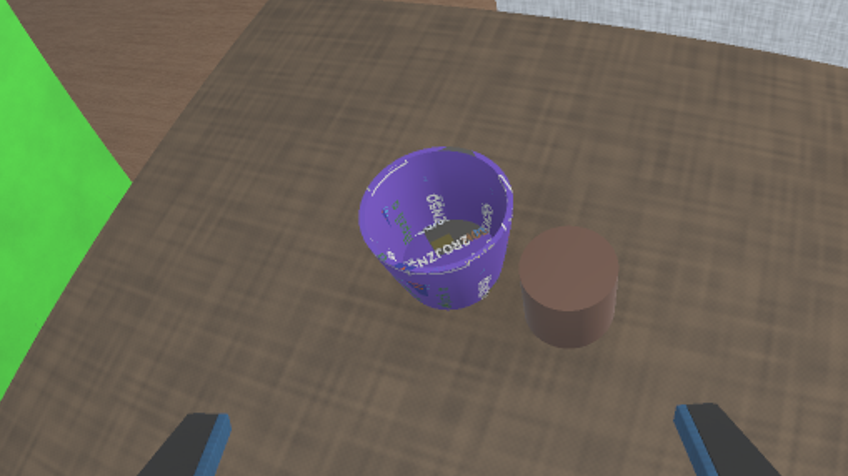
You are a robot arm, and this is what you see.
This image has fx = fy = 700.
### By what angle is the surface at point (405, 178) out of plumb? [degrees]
9 degrees

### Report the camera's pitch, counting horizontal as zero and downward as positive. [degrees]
54 degrees

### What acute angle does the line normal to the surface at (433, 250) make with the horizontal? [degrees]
90 degrees

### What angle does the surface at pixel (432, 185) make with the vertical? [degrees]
11 degrees

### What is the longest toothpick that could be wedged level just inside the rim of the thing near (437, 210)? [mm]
46 millimeters

